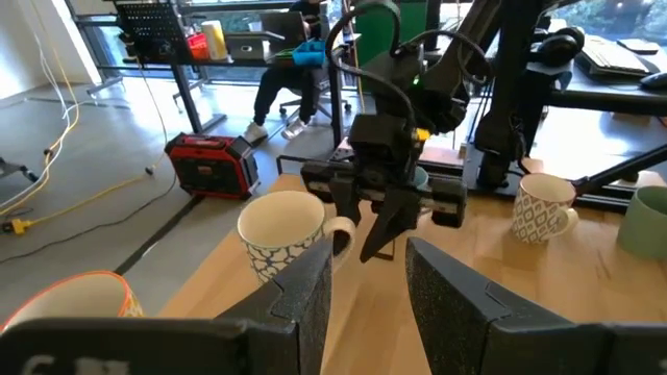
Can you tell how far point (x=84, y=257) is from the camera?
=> ~195.9 centimetres
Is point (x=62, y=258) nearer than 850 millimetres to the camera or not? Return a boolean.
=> false
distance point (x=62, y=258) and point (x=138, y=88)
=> ~332.5 centimetres
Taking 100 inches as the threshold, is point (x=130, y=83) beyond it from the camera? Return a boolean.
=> true
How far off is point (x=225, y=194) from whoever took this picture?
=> ~227.1 centimetres
